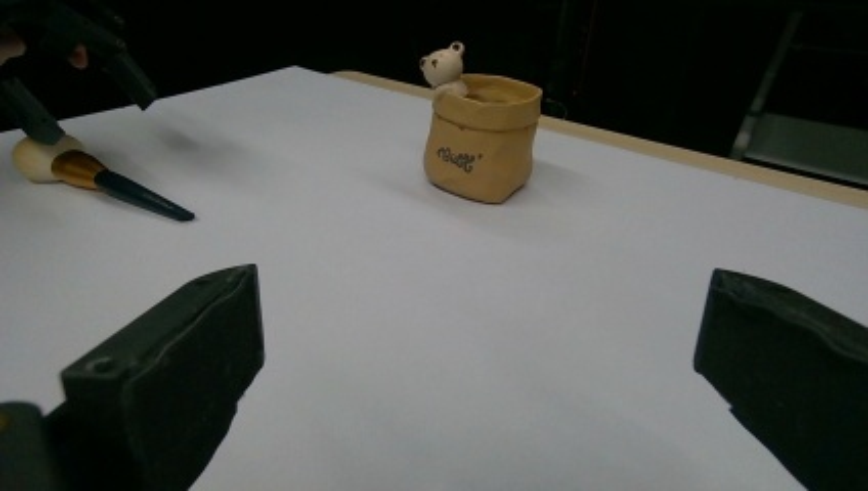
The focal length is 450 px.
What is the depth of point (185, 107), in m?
0.528
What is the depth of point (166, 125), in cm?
47.7
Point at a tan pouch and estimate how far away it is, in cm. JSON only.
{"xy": [484, 123], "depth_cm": 30.1}
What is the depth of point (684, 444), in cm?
17.6
